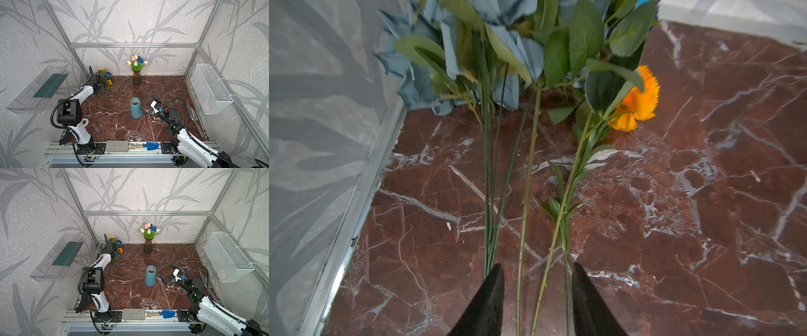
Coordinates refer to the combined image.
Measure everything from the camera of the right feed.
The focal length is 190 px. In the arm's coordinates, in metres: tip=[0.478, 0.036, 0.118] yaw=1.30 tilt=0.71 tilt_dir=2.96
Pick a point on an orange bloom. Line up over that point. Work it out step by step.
Orange bloom: pixel (636, 98)
Going straight down, the gripper lands at: (542, 245)
Gap right in the image ≈ 0.090 m
Gap up in the image ≈ 0.125 m
Image right, in the arm's axes = (cos(yaw), sin(yaw)) = (cos(1.30), sin(1.30)) = (0.267, 0.964)
Image up, in the arm's axes = (-sin(yaw), cos(yaw)) = (-0.964, 0.267)
Move = gap right × image right + gap up × image up = 0.090 × (0.267, 0.964) + 0.125 × (-0.964, 0.267) = (-0.096, 0.120) m
New position = tip + move = (0.478, 0.036) + (-0.096, 0.120) = (0.382, 0.156) m
Distance to move = √((-0.096)² + 0.120²) = 0.154 m
Already lined up (within 0.02 m)? 0.154 ≥ 0.02, so no
